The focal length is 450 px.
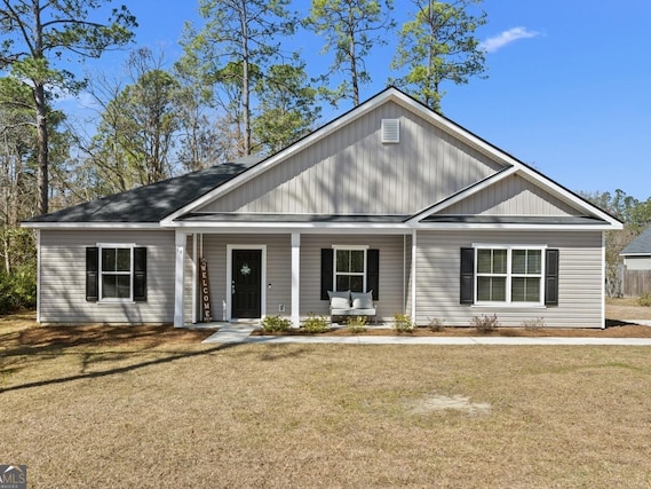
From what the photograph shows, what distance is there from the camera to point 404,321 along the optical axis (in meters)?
11.9

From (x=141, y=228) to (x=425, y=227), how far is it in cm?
791

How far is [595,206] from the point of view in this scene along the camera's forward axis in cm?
1205

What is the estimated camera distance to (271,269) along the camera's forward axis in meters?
13.3

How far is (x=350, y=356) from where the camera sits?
909 cm

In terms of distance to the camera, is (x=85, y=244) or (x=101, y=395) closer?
(x=101, y=395)

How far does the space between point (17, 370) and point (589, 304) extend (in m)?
13.3

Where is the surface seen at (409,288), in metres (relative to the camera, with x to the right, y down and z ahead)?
(2.38, 1.24, 12.79)

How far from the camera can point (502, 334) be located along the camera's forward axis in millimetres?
11561

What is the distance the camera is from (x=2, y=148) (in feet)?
76.7

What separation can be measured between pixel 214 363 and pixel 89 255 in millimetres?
6723

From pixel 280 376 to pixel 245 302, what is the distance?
6041mm

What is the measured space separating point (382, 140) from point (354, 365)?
6.99 m

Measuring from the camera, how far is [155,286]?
42.5 ft

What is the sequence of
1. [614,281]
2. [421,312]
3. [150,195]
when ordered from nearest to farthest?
[421,312]
[150,195]
[614,281]

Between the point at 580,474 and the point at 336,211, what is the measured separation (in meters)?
9.43

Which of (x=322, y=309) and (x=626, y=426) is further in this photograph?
(x=322, y=309)

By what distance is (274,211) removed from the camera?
12687 millimetres

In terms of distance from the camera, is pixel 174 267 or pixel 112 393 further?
pixel 174 267

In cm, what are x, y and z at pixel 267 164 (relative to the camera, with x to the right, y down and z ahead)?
(-163, -223, 1249)

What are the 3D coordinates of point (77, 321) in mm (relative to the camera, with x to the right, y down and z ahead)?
(-7205, 2224, 12933)

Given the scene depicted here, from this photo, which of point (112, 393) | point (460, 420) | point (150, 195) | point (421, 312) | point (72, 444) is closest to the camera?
point (72, 444)

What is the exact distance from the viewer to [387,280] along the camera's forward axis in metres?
13.3
